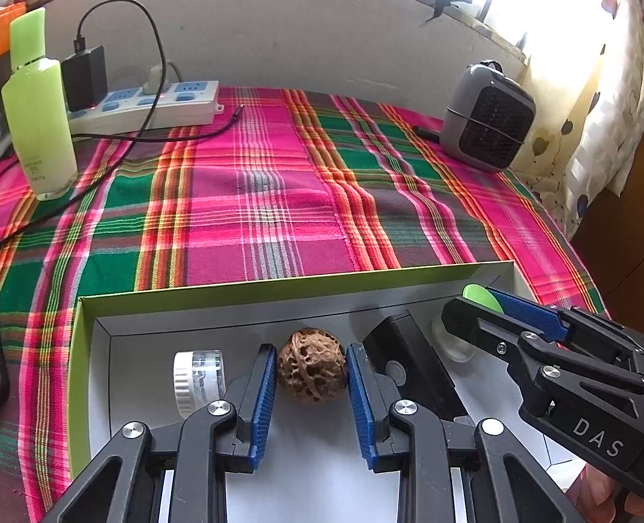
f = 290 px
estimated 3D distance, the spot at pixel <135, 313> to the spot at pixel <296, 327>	3.0 inches
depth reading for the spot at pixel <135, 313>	4.0 inches
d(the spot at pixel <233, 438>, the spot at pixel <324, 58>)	19.7 inches
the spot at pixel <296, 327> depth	5.5 inches
